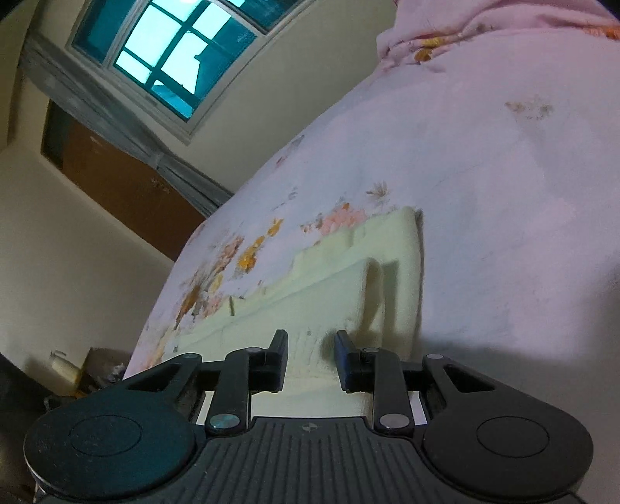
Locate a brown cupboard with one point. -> (x=128, y=186)
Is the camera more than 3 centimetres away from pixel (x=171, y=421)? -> Yes
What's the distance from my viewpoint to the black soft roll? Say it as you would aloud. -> Black soft roll not found
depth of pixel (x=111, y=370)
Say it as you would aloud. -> One hundred sixty-eight centimetres
